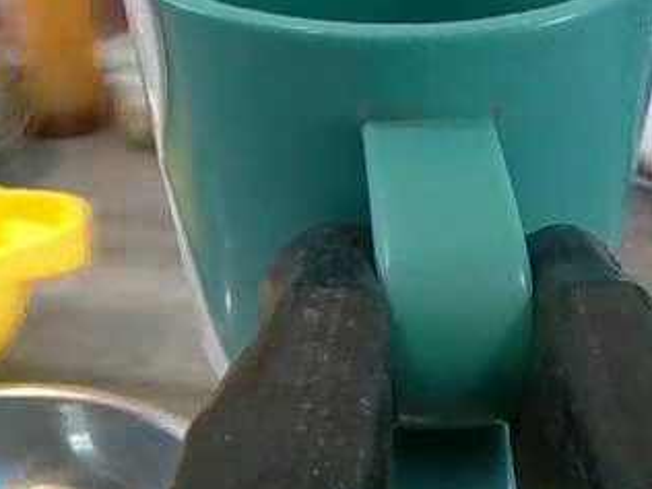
The distance between the camera and the spot at (399, 240) comes out to 7.9 centimetres.
In this image, the spot at (184, 56) is behind the spot at (415, 244) by roughly 2.4 centimetres.
Looking through the camera, the spot at (131, 360) is about 30.1 centimetres away.
The real-world distance between the spot at (131, 360) and the spot at (60, 411) is approximately 6.6 centimetres.
Going straight from the spot at (417, 110) to the spot at (399, 240) covers 1.9 centimetres.
Of the spot at (60, 411) and the spot at (364, 360), the camera is farther from the spot at (60, 411).
The spot at (415, 244) and the spot at (184, 56) sit about 4.2 centimetres from each other.
